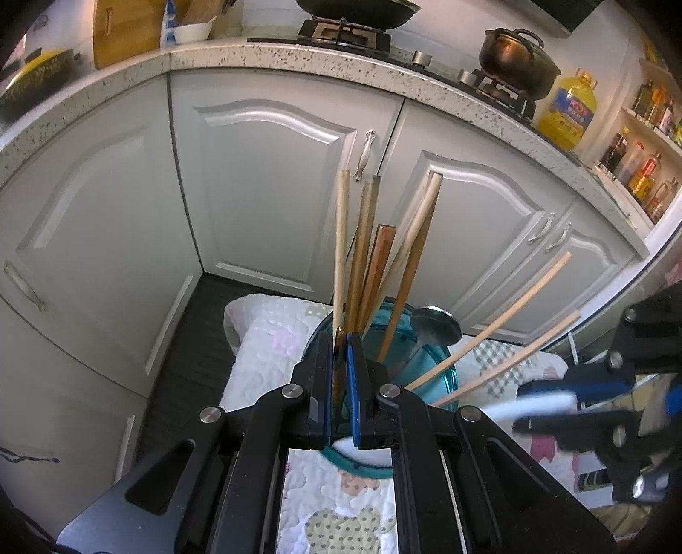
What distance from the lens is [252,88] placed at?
13.90 inches

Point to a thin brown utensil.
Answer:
[340, 362]

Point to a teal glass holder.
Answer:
(446,370)

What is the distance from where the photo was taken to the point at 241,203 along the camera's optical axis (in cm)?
57.9

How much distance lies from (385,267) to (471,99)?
35.5cm

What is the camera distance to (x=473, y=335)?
0.917 m

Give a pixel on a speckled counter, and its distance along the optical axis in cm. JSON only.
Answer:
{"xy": [299, 56], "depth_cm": 28.9}

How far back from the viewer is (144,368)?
53.3 centimetres

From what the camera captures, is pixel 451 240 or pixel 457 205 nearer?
pixel 457 205

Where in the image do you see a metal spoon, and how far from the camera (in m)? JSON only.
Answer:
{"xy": [437, 326], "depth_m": 0.171}

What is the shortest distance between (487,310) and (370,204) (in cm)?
81.4

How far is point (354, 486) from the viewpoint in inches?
8.31

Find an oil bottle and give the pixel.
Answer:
(563, 115)

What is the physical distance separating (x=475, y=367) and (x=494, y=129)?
14.93 inches

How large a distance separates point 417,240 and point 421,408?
0.111 meters

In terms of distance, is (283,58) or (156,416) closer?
(283,58)

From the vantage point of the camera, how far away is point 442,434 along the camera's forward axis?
2.51 inches

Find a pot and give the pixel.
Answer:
[518, 60]

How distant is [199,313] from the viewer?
30.56 inches

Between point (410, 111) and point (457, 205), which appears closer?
point (410, 111)

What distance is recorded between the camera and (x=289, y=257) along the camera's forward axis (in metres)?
0.712

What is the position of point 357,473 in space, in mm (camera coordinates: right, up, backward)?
(13, -124, -133)

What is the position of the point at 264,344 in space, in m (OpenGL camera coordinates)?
(-0.085, -0.076, -0.290)
